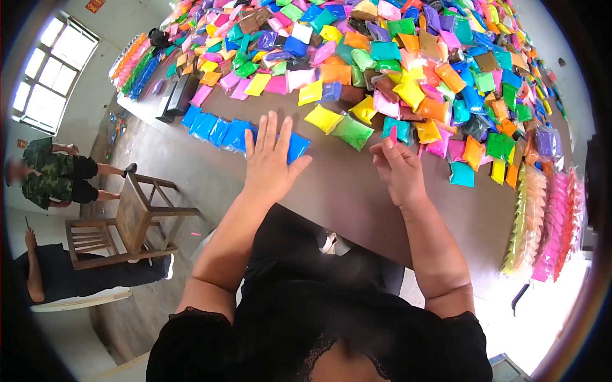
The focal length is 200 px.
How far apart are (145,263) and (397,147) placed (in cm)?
176.1

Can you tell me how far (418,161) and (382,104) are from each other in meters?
0.135

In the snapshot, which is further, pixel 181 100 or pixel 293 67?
pixel 181 100

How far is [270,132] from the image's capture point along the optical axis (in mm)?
346

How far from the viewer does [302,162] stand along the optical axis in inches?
13.15

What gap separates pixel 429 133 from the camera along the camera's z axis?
1.025 ft

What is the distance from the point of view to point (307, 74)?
0.384 meters

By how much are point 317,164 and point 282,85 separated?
0.663 feet

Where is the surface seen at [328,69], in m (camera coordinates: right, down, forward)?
(0.053, -0.242, 0.358)

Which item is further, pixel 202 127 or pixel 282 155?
pixel 202 127

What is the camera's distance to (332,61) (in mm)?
369

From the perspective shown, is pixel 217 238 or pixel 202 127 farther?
pixel 202 127

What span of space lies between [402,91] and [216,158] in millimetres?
1048

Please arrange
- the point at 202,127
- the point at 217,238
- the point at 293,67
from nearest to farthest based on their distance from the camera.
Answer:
the point at 217,238 → the point at 293,67 → the point at 202,127

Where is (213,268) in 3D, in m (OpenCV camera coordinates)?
(-0.148, 0.138, 0.279)

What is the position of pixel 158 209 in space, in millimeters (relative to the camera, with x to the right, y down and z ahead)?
(-773, 135, 830)

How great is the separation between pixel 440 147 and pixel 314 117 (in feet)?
0.866

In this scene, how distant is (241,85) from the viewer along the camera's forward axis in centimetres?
42.7

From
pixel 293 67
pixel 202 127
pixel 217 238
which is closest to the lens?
pixel 217 238

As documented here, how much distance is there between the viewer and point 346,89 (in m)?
0.362

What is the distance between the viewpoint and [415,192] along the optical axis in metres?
0.264

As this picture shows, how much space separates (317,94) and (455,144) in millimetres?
308

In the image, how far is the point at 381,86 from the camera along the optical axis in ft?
1.033
